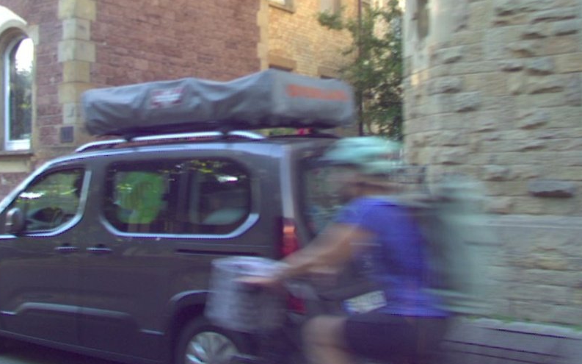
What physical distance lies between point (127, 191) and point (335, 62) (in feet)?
46.8

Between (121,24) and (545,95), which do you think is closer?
(545,95)

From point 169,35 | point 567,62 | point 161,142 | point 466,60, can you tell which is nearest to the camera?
point 161,142

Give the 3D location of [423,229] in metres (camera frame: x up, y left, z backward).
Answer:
(-0.18, -0.51, -3.00)

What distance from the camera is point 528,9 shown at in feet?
24.4

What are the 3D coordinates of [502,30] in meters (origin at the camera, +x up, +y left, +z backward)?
(1.44, -2.02, -7.53)

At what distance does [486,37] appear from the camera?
764cm

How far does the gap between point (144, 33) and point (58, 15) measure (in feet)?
5.41

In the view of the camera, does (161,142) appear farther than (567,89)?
No

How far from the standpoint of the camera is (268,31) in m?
15.9

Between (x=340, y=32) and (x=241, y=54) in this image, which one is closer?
(x=241, y=54)

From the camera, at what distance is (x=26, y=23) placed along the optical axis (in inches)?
450

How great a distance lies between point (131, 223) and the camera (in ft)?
16.4

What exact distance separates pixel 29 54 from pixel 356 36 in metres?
10.1

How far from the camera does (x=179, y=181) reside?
4.73 meters

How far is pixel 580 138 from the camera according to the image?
7.20 meters

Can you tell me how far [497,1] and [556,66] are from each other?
33.8 inches

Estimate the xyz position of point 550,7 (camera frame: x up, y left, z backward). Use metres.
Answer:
(1.60, -2.40, -7.34)

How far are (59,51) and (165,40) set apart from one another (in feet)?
7.16

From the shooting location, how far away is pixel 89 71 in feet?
36.5

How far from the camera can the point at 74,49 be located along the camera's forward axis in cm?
1089

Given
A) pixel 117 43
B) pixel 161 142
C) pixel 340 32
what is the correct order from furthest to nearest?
pixel 340 32
pixel 117 43
pixel 161 142

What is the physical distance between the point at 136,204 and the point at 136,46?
754 cm
